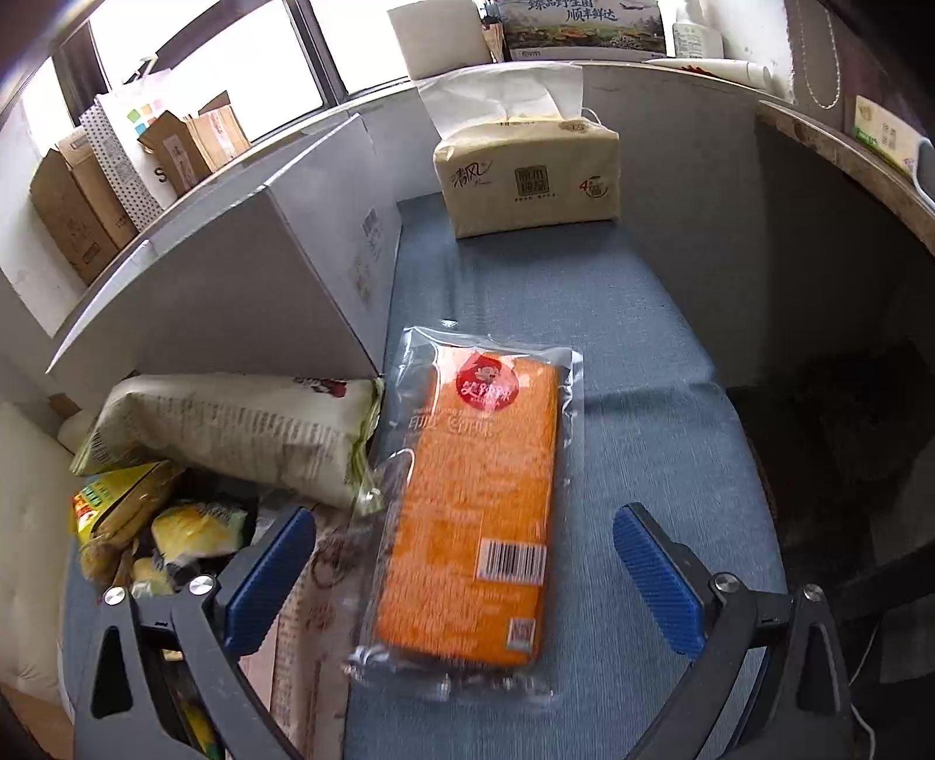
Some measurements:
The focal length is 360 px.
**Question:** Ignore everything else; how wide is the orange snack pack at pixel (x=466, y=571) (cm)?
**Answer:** 5.3

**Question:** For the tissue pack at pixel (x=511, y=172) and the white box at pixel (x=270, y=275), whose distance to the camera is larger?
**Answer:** tissue pack

